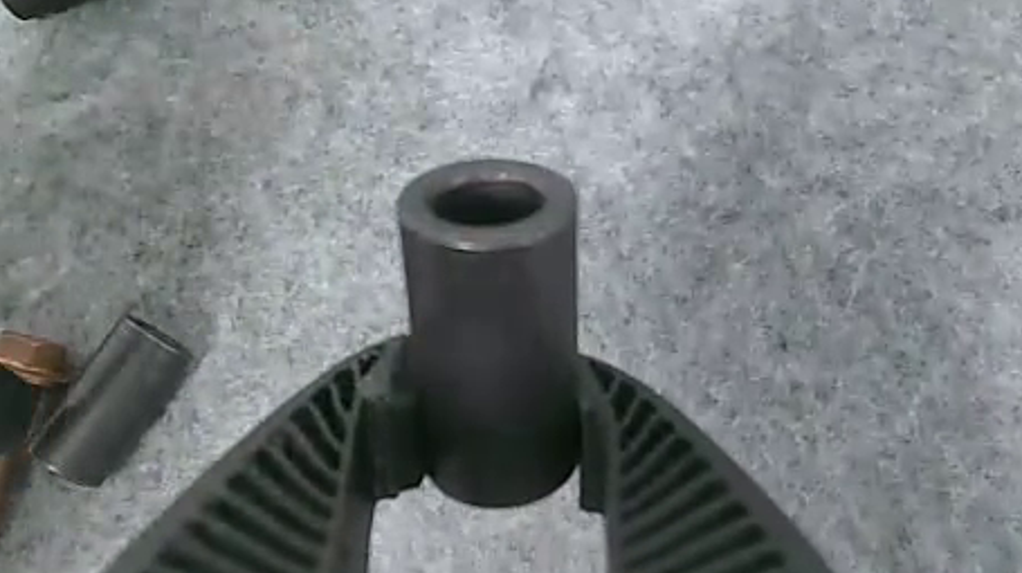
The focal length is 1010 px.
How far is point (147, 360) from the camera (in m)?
0.218
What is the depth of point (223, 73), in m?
0.255
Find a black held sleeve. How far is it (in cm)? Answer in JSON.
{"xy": [486, 279], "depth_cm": 10.5}
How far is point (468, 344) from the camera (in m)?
0.110
